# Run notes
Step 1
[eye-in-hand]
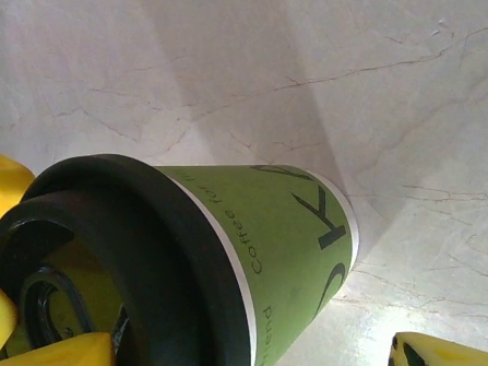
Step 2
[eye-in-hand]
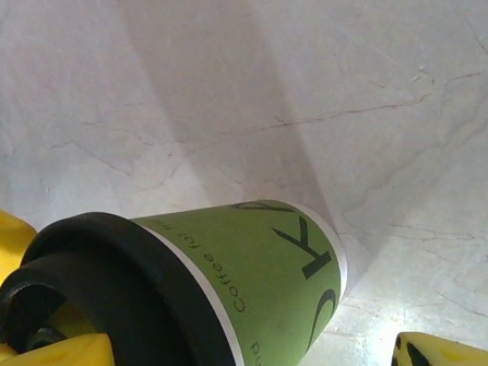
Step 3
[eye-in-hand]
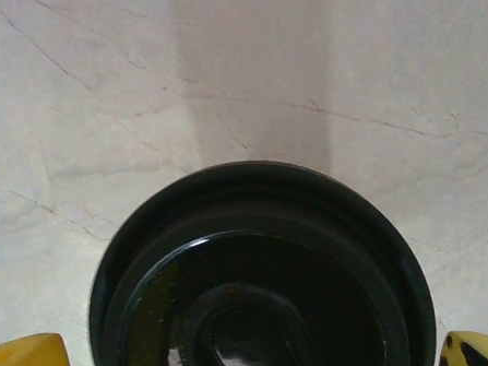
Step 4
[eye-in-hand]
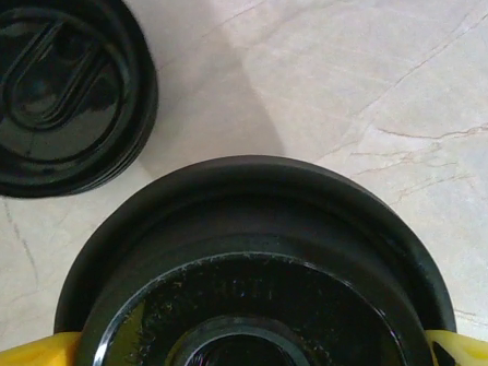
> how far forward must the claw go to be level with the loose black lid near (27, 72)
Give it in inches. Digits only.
4.3
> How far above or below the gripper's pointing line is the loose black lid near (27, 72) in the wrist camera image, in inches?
1.6 up
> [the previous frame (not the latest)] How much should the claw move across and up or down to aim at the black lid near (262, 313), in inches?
0.1 right; 0.2 up
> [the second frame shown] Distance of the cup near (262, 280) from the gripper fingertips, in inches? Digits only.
1.4
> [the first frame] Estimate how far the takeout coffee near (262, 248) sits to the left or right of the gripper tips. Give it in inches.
0.1 right
